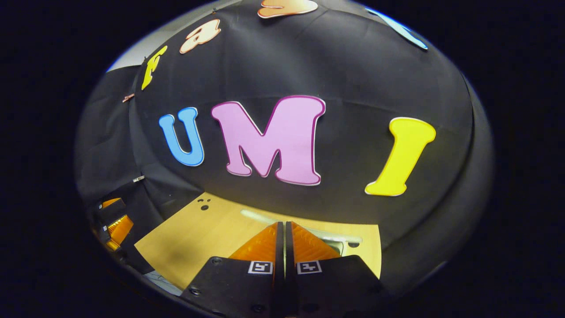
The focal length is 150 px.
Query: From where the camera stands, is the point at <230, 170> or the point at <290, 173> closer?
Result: The point at <290, 173>.
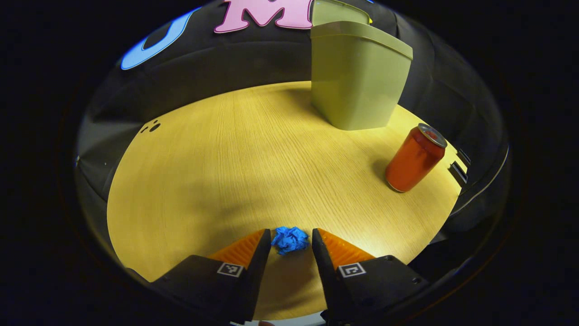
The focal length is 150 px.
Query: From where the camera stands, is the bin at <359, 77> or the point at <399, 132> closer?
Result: The bin at <359, 77>.
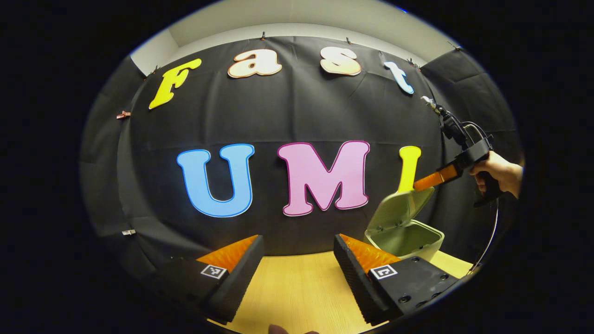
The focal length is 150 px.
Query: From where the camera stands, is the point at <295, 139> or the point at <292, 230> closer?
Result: The point at <295, 139>.
